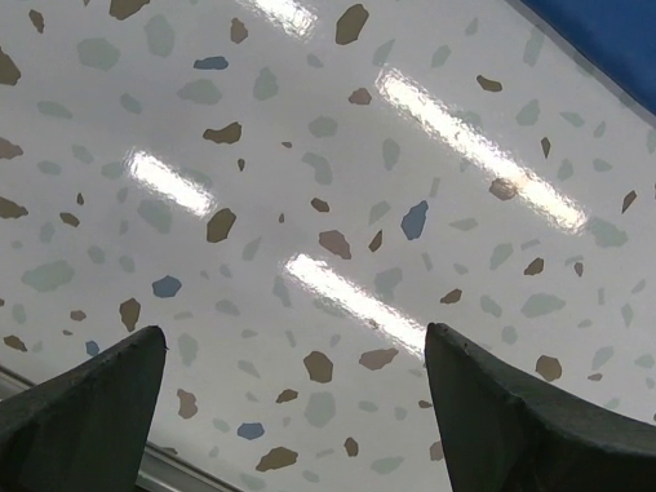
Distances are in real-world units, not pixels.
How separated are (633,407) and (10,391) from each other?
368 mm

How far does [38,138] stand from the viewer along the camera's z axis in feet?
0.816

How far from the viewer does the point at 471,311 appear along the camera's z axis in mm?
285

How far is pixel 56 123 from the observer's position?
0.812 feet

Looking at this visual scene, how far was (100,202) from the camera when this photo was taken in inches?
10.17

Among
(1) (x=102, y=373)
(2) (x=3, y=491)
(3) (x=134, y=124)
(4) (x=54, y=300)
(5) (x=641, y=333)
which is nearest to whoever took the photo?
(2) (x=3, y=491)

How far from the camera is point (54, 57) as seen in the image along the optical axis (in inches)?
9.44

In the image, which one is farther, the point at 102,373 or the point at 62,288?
the point at 62,288

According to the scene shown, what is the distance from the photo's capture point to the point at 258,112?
0.826 ft

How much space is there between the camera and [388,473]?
310mm

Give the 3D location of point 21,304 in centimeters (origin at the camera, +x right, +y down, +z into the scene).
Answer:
(-16.7, 3.2, 27.0)

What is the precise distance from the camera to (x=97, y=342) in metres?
0.278

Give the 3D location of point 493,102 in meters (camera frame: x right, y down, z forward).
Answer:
(0.084, -0.073, 0.256)

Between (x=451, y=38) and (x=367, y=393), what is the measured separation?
19.8cm

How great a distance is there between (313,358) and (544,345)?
0.135m

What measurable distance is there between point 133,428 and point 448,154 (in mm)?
201

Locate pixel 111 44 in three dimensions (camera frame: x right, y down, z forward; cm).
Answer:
(-10.4, -9.7, 24.0)

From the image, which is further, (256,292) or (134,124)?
(256,292)

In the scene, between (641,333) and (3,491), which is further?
(641,333)

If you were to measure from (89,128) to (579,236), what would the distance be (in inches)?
10.40

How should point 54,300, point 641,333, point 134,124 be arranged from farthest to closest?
point 641,333, point 54,300, point 134,124

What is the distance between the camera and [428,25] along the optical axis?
0.245 m

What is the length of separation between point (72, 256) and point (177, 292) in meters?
0.058
